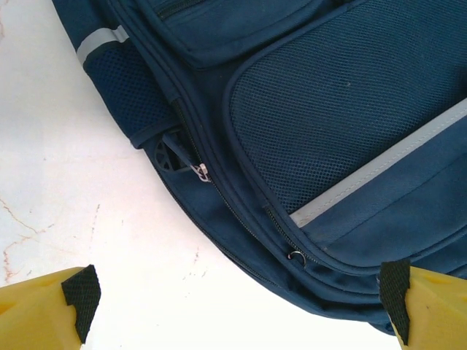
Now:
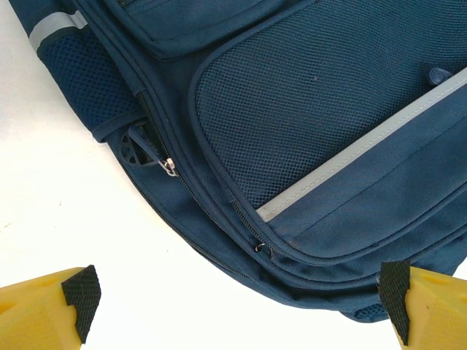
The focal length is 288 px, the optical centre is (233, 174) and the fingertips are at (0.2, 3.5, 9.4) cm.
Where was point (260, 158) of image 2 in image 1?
[293, 163]
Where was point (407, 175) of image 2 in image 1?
[448, 182]
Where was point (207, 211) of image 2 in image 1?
[239, 216]
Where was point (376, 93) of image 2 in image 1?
[412, 98]
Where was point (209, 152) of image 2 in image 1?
[242, 157]
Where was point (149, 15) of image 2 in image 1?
[187, 27]
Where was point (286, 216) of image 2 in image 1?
[321, 222]
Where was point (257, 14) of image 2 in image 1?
[290, 24]
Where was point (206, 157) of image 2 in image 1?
[240, 162]
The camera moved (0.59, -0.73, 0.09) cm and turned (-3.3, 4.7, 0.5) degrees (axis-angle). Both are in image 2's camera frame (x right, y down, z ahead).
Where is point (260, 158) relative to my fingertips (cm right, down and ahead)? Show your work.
Same point in image 1: (293, 163)
Lens distortion: small
With the camera's turn undone = (293, 163) rotated by (3.3, -4.7, -0.5) degrees = (269, 146)
Disparity in y = 146 - 158 = -12 px
Pixels from centre = 146 - 174 = -28 px
Depth = (focal length × move down - pixels from centre × move ahead) / disparity = (288 × (-0.73) - (-28) × 0.09) / (-12) = (-210.24 - (-2.52)) / (-12) = -207.72 / (-12) = 17.3 cm
Right of the camera = (x - centre x) × depth / focal length = (260 - 233) × 17.3 / 288 = 1.6 cm
Down from the camera = (y - centre y) × depth / focal length = (158 - 174) × 17.3 / 288 = -1.0 cm
From the fingertips = (right, down, depth) - fingertips = (1.6, -1.0, 17.3) - (0.2, 3.5, 9.4) = (1.4, -4.5, 7.9) cm
Is that point where the fingertips would close? no
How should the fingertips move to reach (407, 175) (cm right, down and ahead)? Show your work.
Same point in image 1: (448, 182)
Lens distortion: small
With the camera's turn undone = (448, 182) rotated by (3.3, -4.7, -0.5) degrees = (413, 164)
Disparity in y = 164 - 175 = -11 px
Pixels from centre = 164 - 174 = -10 px
Depth = (focal length × move down - pixels from centre × move ahead) / disparity = (288 × (-0.73) - (-10) × 0.09) / (-11) = (-210.24 - (-0.9)) / (-11) = -209.34 / (-11) = 19.0 cm
Right of the camera = (x - centre x) × depth / focal length = (407 - 233) × 19.0 / 288 = 11.5 cm
Down from the camera = (y - centre y) × depth / focal length = (175 - 174) × 19.0 / 288 = 0.1 cm
From the fingertips = (right, down, depth) - fingertips = (11.5, 0.1, 19.0) - (0.2, 3.5, 9.4) = (11.3, -3.4, 9.6) cm
Is that point where the fingertips would close? no
